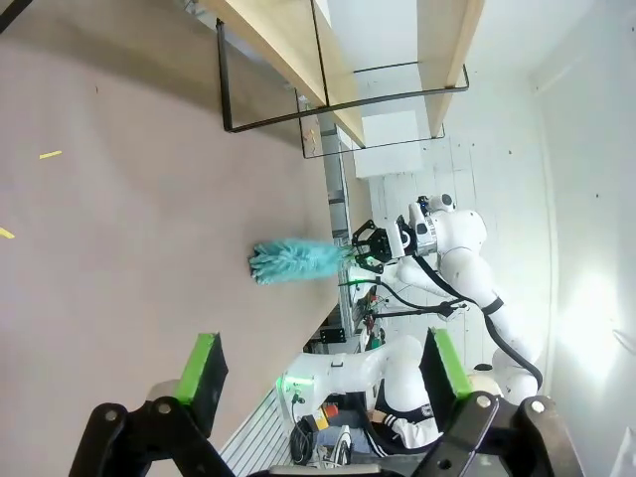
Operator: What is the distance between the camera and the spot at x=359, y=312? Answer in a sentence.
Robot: From where the picture was taken, the spot at x=359, y=312 is about 86.8 inches away.
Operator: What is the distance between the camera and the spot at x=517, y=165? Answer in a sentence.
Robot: From where the picture was taken, the spot at x=517, y=165 is about 98.9 inches away.
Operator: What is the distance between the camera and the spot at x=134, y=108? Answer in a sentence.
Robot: From where the picture was taken, the spot at x=134, y=108 is about 12.9 inches away.
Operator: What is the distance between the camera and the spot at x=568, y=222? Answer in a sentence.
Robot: From where the picture was taken, the spot at x=568, y=222 is about 88.2 inches away.
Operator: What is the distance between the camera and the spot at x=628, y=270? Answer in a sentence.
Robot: From where the picture was taken, the spot at x=628, y=270 is about 61.8 inches away.
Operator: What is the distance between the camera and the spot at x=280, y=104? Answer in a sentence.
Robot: From where the picture was taken, the spot at x=280, y=104 is about 30.0 inches away.
